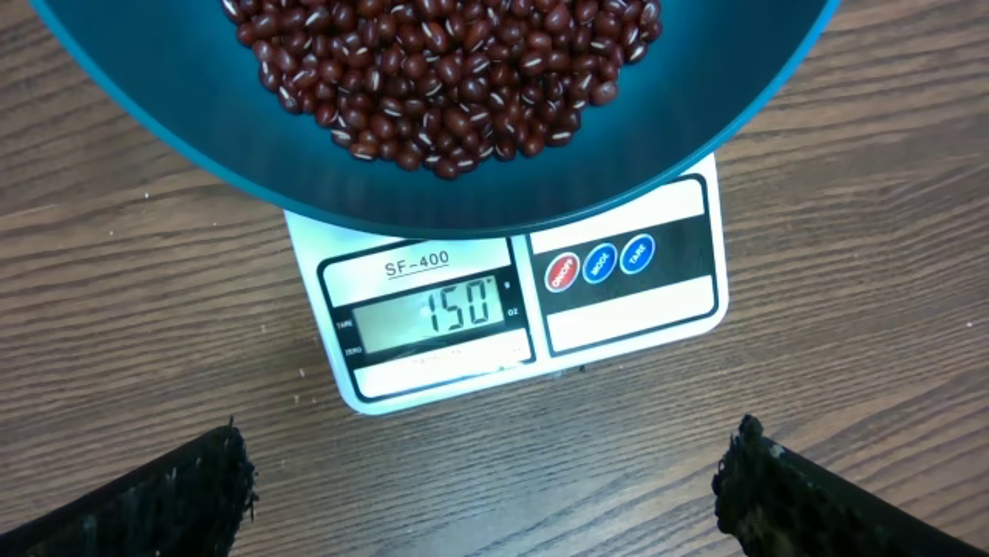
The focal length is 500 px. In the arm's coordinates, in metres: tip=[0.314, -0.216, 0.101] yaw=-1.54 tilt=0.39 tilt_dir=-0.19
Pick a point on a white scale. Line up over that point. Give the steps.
White scale: at (455, 317)
Spot straight below the gripper: (471, 350)
Gap right in the image ≈ -0.007 m
Gap up in the image ≈ 0.012 m
Image right, in the arm's axes = (cos(yaw), sin(yaw)) = (cos(-1.54), sin(-1.54)) = (0.031, -1.000)
Image up, in the arm's axes = (-sin(yaw), cos(yaw)) = (1.000, 0.031)
Move = gap right × image right + gap up × image up = -0.007 × (0.031, -1.000) + 0.012 × (1.000, 0.031) = (0.012, 0.007) m
New position = tip + move = (0.314, -0.216) + (0.012, 0.007) = (0.326, -0.209) m
Length of the move = √(0.012² + 0.007²) = 0.014 m
Already lined up (within 0.02 m)? 0.014 < 0.02, so yes
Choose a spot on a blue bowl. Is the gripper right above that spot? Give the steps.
Blue bowl: at (156, 48)
Spot straight below the gripper: (471, 350)
Gap right in the image ≈ -0.072 m
Gap up in the image ≈ 0.081 m
Image right, in the arm's axes = (cos(yaw), sin(yaw)) = (cos(-1.54), sin(-1.54)) = (0.031, -1.000)
Image up, in the arm's axes = (-sin(yaw), cos(yaw)) = (1.000, 0.031)
Move = gap right × image right + gap up × image up = -0.072 × (0.031, -1.000) + 0.081 × (1.000, 0.031) = (0.079, 0.075) m
New position = tip + move = (0.314, -0.216) + (0.079, 0.075) = (0.393, -0.141) m
Length of the move = √(0.079² + 0.075²) = 0.109 m
Lined up (within 0.02 m)? 0.109 ≥ 0.02, so no
